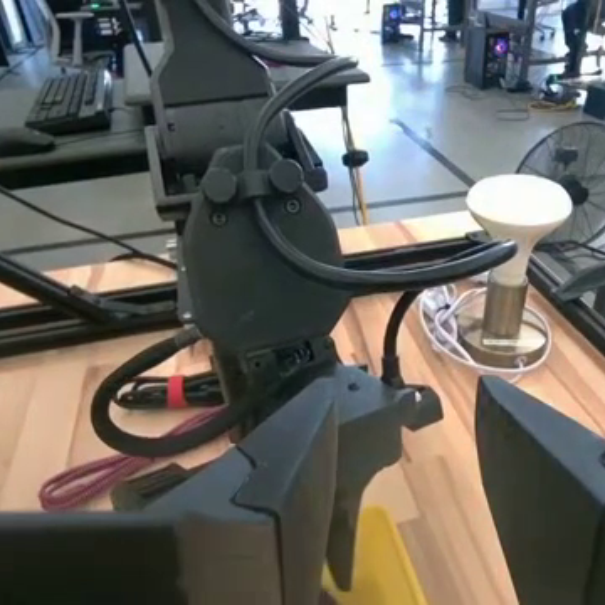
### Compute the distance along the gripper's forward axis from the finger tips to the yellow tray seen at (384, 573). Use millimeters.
roughly 170 mm

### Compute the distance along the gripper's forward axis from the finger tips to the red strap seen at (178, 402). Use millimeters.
roughly 345 mm

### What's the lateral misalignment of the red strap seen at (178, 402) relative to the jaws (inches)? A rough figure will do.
left 7 in

